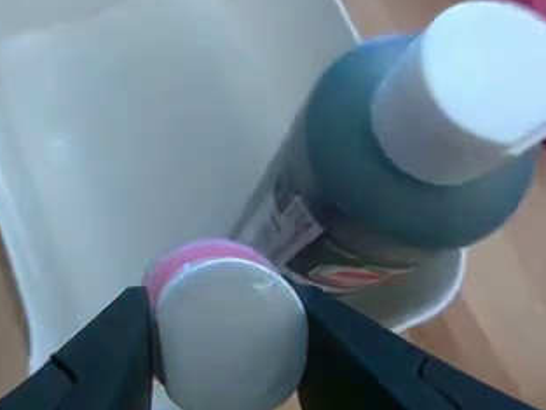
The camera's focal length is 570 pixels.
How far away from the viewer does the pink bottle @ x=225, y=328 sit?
9.2 centimeters.
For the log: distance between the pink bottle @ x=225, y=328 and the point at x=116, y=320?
1.8 centimeters.
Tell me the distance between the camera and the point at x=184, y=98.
26.7 centimeters.
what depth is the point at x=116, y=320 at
8.6 centimeters.
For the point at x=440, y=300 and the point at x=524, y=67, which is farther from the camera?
The point at x=440, y=300.
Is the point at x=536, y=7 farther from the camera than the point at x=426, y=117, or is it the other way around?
The point at x=536, y=7.
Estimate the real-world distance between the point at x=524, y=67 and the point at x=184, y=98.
18.8 centimeters.
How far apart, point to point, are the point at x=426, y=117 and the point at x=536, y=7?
22.1 centimeters.
